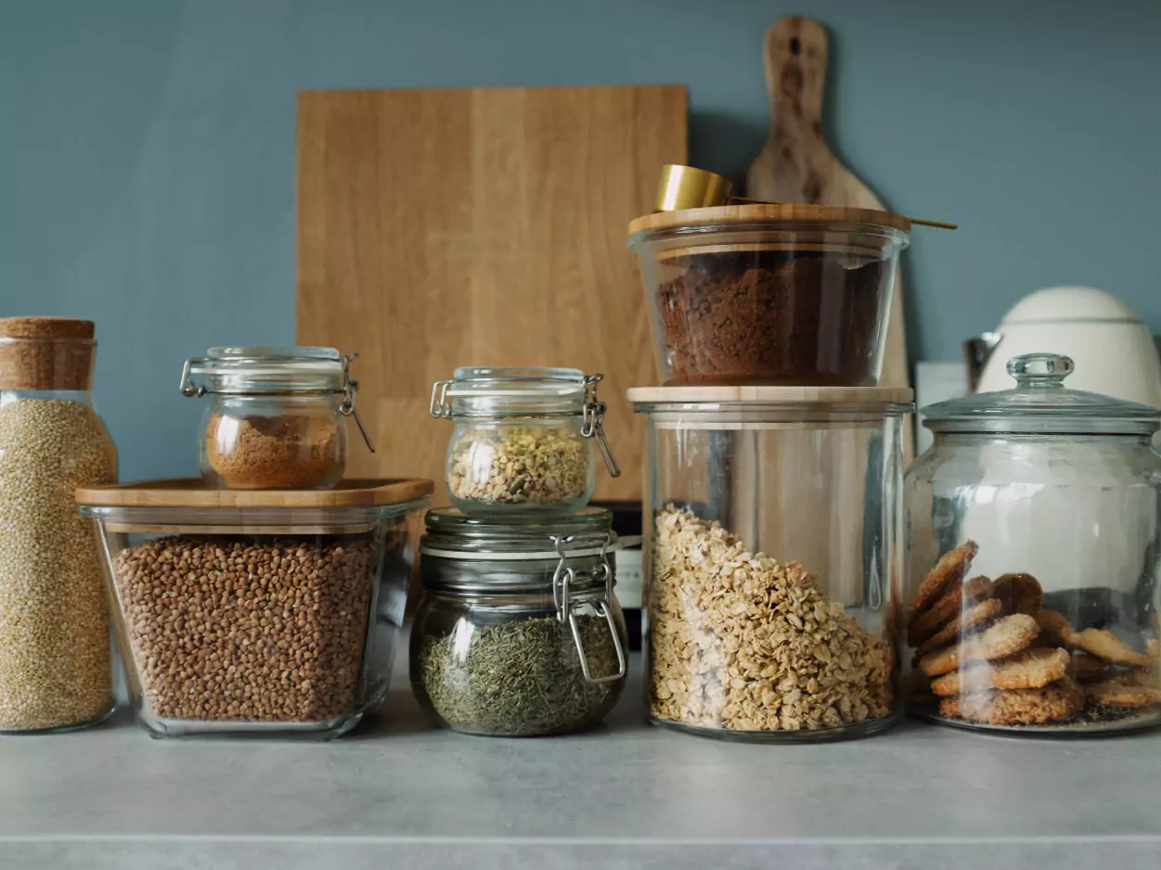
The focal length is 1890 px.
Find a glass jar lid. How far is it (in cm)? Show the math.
Pixel: (770, 401)
Edge pixels: (630, 401), (914, 406)
Apparent span = √((914 − 630)² + (406 − 401)²) = 284 px
True span ≈ 14.3 cm
Distance from the camera = focal length × true span ÷ apparent span = 1890 × 14.3 ÷ 284 = 95.2 cm
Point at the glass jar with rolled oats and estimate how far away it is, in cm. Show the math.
Pixel: (772, 558)
Edge pixels: (772, 387), (772, 740)
Apparent span = 740 − 387 = 353 px
True span ≈ 18.0 cm
Distance from the camera = focal length × true span ÷ apparent span = 1890 × 18.0 ÷ 353 = 96.4 cm
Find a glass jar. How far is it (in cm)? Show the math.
Pixel: (1044, 562)
Edge pixels: (1036, 354), (1050, 731)
Apparent span = √((1050 − 1036)² + (731 − 354)²) = 377 px
True span ≈ 19.5 cm
Distance from the camera = focal length × true span ÷ apparent span = 1890 × 19.5 ÷ 377 = 97.8 cm
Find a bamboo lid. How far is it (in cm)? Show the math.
Pixel: (255, 498)
Edge pixels: (73, 495), (432, 492)
Apparent span = √((432 − 73)² + (495 − 492)²) = 359 px
True span ≈ 17.7 cm
Distance from the camera = focal length × true span ÷ apparent span = 1890 × 17.7 ÷ 359 = 93.2 cm
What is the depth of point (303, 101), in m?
1.296
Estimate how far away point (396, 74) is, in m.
1.314
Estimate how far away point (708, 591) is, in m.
0.942
